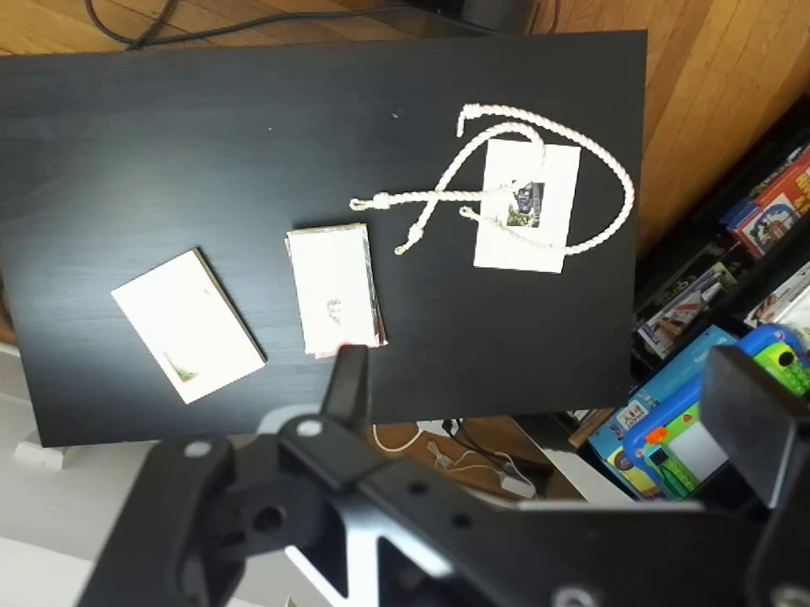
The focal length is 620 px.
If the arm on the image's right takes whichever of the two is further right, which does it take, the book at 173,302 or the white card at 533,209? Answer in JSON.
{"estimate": "the white card"}
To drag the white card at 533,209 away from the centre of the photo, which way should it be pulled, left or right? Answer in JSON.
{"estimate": "right"}
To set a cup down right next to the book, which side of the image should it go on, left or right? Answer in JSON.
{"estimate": "left"}
